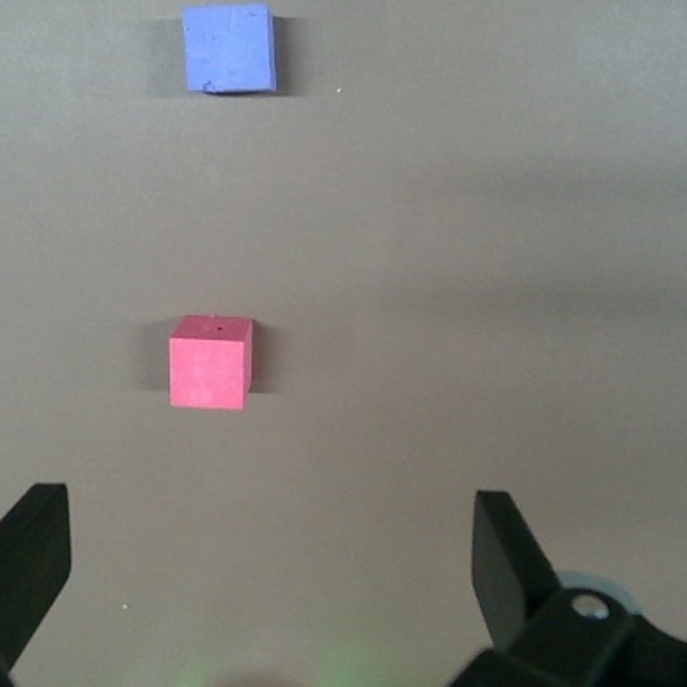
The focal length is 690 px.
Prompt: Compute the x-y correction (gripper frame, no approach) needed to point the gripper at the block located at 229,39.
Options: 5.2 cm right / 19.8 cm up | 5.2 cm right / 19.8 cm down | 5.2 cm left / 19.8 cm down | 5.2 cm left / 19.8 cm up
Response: 5.2 cm left / 19.8 cm up

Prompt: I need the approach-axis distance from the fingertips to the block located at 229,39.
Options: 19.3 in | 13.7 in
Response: 13.7 in

